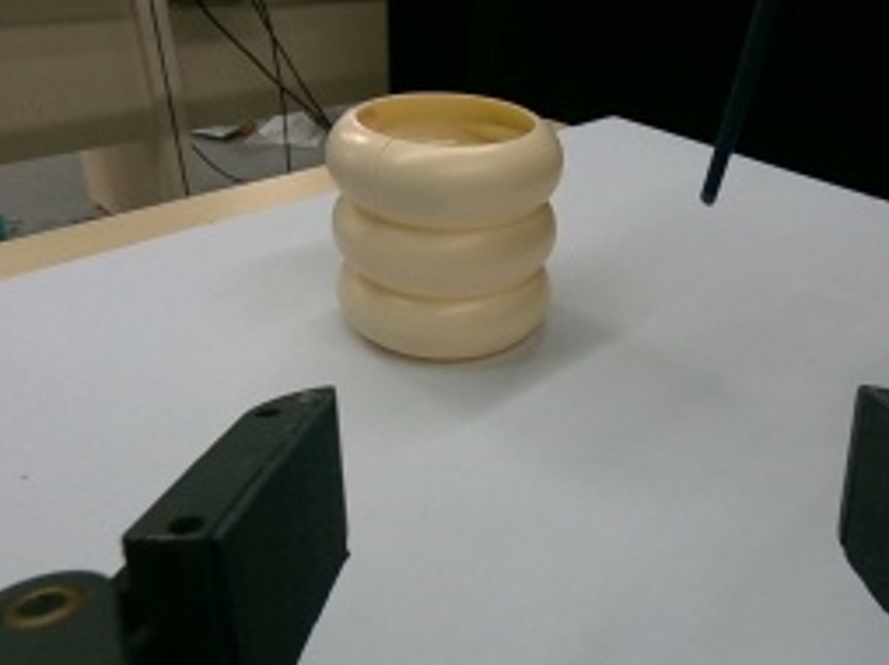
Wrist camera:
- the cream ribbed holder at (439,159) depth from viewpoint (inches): 11.6
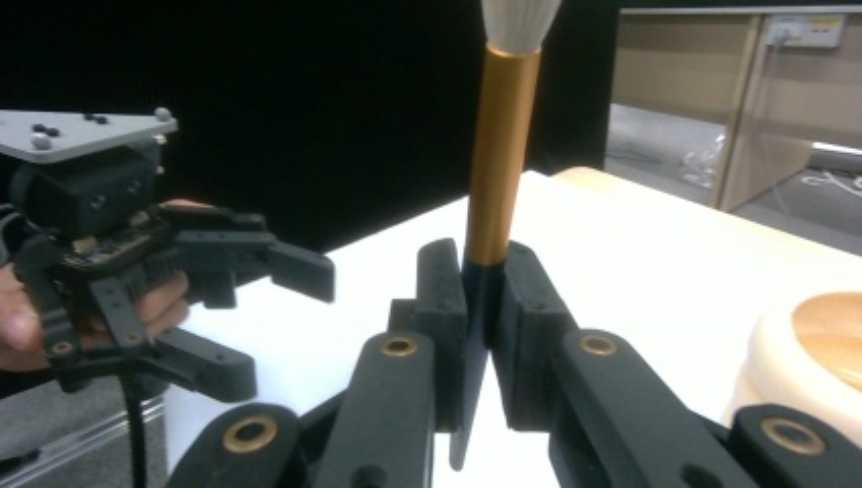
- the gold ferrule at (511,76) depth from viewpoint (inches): 2.7
